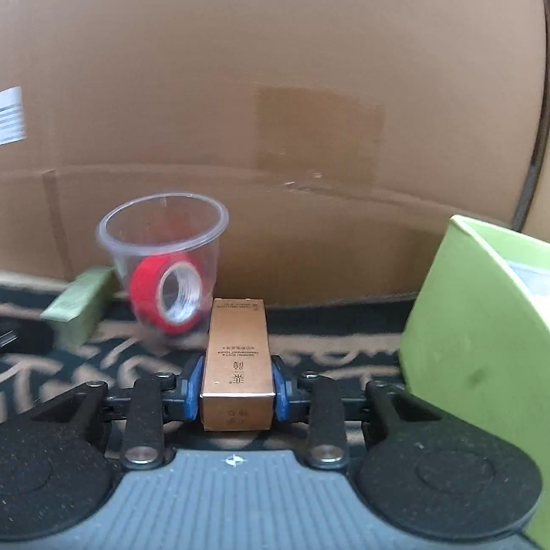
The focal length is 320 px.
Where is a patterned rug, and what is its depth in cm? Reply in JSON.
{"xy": [26, 380], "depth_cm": 14.3}
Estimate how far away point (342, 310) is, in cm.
20.9
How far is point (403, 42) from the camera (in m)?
0.115
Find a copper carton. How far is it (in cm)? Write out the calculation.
Pixel: (238, 364)
Endpoints: (204, 365), (272, 365)
Size in the image = 272 - 204 = 68 px
True size ≈ 2.7 cm
Depth = focal length * true size / size in the image = 320 * 2.7 / 68 = 12.7 cm
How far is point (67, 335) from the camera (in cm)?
17.0
